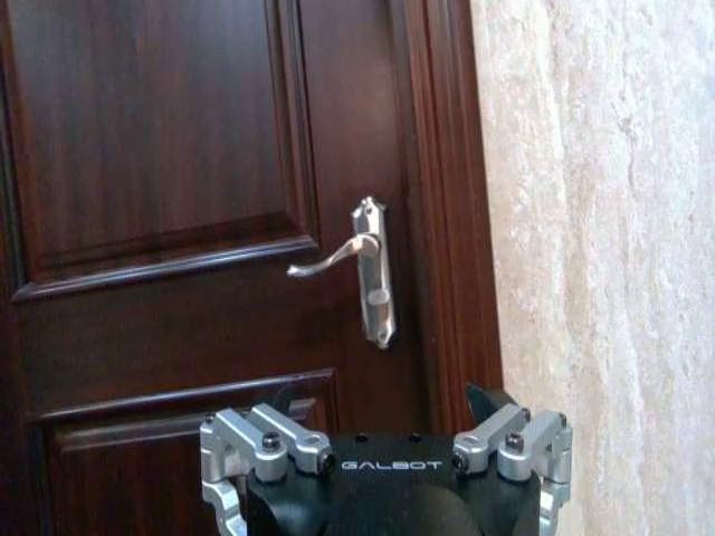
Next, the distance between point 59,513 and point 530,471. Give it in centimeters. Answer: 66.3 centimeters
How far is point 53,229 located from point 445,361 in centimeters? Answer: 54.6 centimeters
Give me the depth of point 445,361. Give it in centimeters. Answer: 36.6 centimeters
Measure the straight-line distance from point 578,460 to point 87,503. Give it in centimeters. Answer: 64.0 centimeters
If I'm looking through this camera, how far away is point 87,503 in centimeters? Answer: 51.7 centimeters
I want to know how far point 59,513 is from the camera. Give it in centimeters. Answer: 51.9 centimeters
